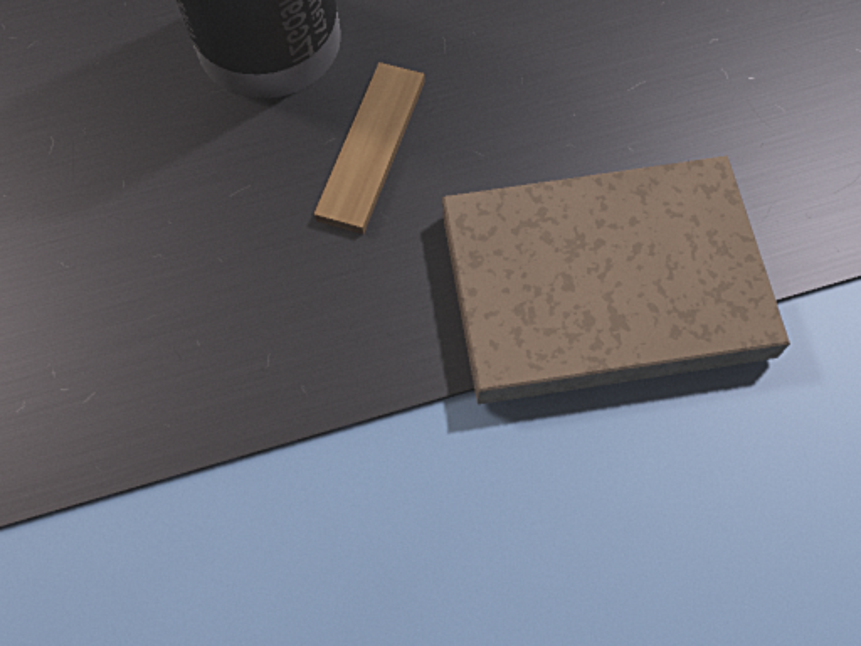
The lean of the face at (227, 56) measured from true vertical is 0°.
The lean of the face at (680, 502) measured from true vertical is 90°.
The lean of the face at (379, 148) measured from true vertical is 90°.
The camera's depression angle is 67°.
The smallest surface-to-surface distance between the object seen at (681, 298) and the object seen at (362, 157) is 2.6 cm.
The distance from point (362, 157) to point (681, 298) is 13.0 cm.
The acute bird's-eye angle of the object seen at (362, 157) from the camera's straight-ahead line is 21°.
